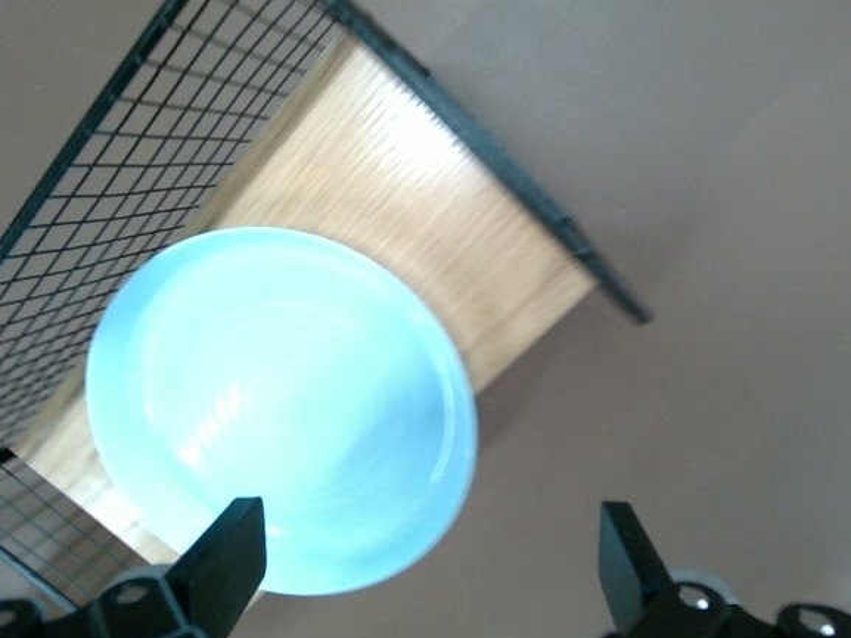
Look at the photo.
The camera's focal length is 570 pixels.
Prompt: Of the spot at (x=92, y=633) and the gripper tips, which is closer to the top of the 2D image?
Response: the gripper tips

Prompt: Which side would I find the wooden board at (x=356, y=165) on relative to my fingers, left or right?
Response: left

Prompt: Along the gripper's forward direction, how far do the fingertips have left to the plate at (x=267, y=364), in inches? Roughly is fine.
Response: 4 inches

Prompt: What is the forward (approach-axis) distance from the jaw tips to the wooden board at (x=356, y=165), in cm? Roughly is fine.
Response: 10 centimeters

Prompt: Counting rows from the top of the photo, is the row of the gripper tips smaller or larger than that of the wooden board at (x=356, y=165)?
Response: larger

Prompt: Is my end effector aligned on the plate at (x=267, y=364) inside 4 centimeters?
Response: no

